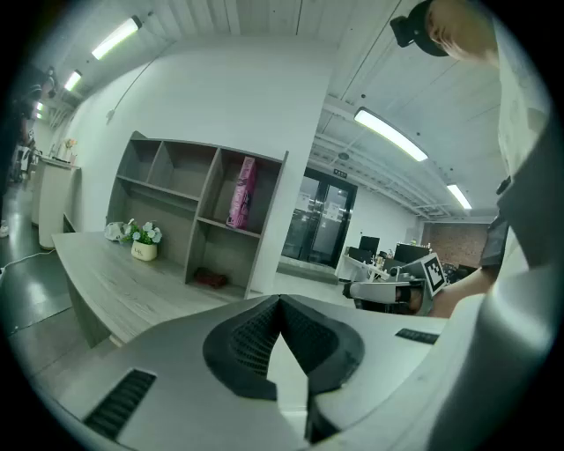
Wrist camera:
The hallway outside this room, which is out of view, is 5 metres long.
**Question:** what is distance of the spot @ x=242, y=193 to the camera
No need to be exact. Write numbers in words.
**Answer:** forty-two centimetres

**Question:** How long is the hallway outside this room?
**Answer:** The hallway is 5 metres long.

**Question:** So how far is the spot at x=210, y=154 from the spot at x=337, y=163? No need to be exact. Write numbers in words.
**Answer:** three hundred twenty-one centimetres

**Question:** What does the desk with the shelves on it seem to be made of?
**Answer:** It seems to be made of wood or a wood-look board.

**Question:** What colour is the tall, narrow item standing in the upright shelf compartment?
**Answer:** It is pink.

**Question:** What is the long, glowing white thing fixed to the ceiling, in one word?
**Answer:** Light

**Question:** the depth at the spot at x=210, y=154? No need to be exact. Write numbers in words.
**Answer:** fifty-one centimetres

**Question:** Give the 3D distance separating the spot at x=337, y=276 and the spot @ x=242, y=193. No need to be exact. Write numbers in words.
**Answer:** three hundred sixty-nine centimetres

